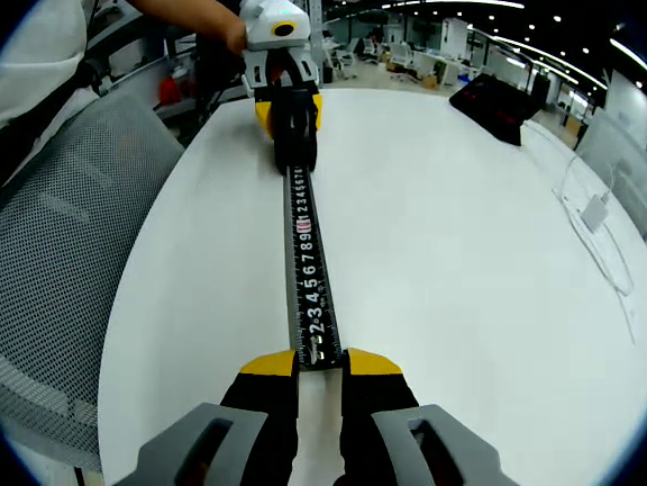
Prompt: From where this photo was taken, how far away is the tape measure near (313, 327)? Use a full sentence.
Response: The z-distance from the camera to the tape measure near (313, 327) is 12.5 centimeters.

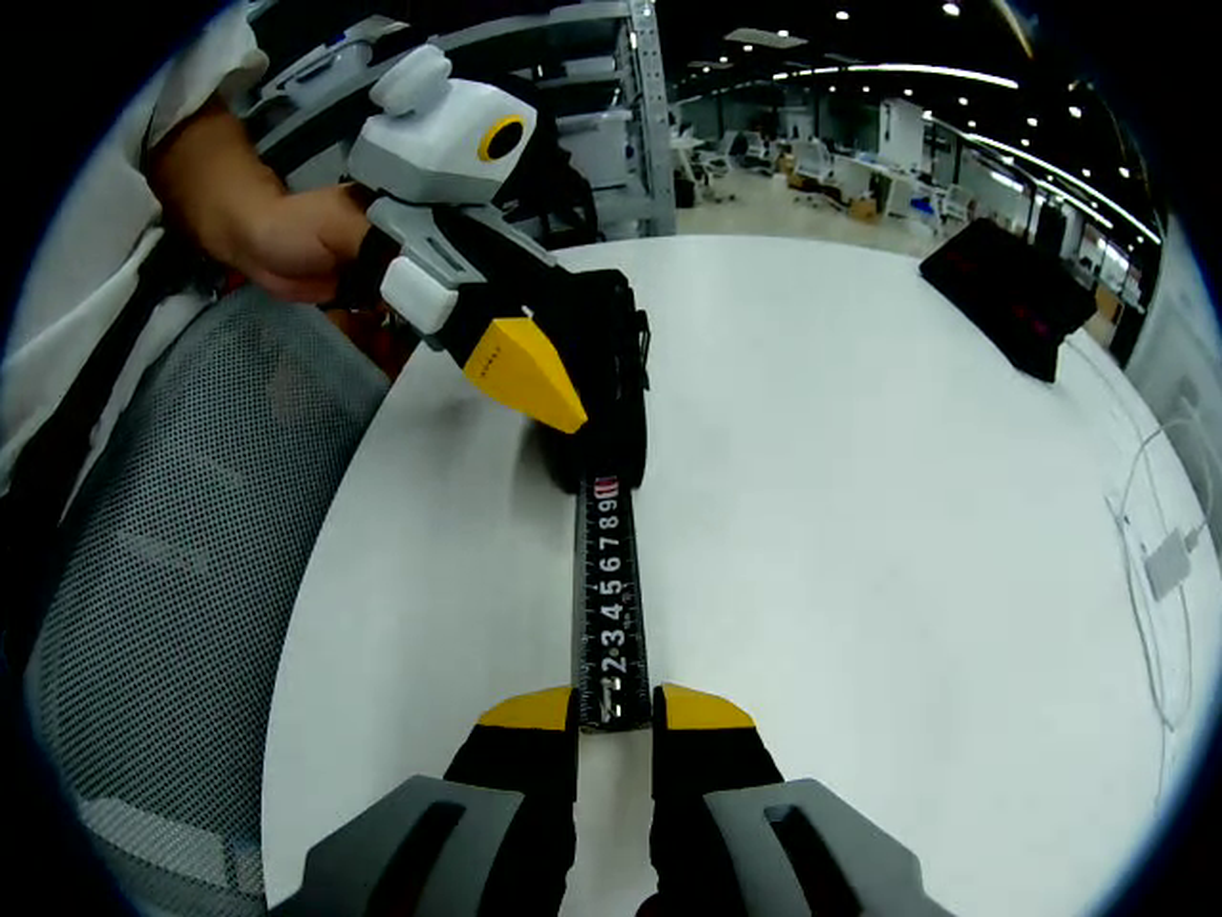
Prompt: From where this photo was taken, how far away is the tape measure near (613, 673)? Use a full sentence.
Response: The z-distance from the camera to the tape measure near (613, 673) is 11.6 centimeters.

